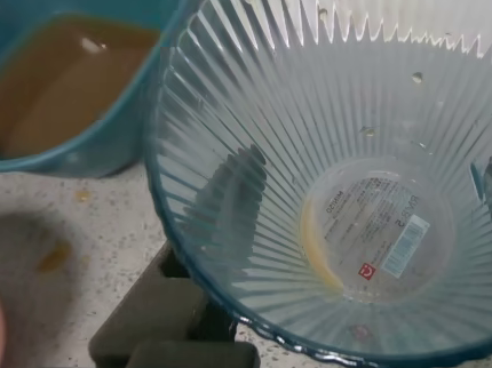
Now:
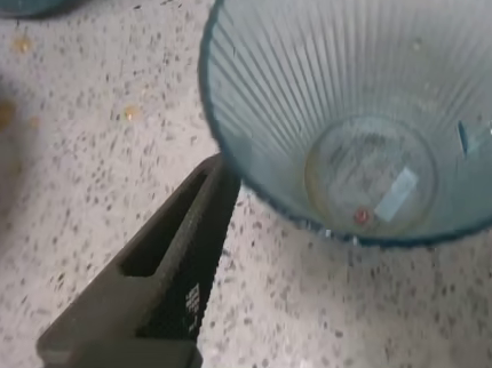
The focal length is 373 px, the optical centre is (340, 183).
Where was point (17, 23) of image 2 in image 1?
[80, 179]
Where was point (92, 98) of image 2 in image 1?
[131, 242]
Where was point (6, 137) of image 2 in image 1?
[61, 271]
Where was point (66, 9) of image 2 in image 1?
[118, 170]
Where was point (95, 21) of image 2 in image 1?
[139, 180]
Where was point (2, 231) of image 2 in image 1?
[51, 350]
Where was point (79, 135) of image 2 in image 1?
[119, 271]
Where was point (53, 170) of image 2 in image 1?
[96, 301]
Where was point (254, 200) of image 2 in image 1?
[252, 330]
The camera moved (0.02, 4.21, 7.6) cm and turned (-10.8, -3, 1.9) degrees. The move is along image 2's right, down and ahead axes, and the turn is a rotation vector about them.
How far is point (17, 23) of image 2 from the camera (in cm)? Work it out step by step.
In image 1: (80, 179)
Lens distortion: small
Corrected for the turn = (80, 179) rotated by (10.8, 3, -1.9) degrees = (103, 117)
Parallax in y = 117 - 23 = 94 px
Pixels from centre = 117 - 183 = -66 px
Depth = (focal length * move down - pixels from centre * move ahead) / parallax = (373 * 4.21 - (-66) * 7.6) / 94 = (1570.33 - (-501.6)) / 94 = 2071.93 / 94 = 22.0 cm
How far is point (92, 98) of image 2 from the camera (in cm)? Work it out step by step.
In image 1: (131, 242)
Lens distortion: small
Corrected for the turn = (131, 242) rotated by (10.8, 3, -1.9) degrees = (159, 177)
Parallax in y = 177 - 98 = 79 px
Pixels from centre = 177 - 183 = -6 px
Depth = (focal length * move down - pixels from centre * move ahead) / parallax = (373 * 4.21 - (-6) * 7.6) / 79 = (1570.33 - (-45.6)) / 79 = 1615.93 / 79 = 20.5 cm
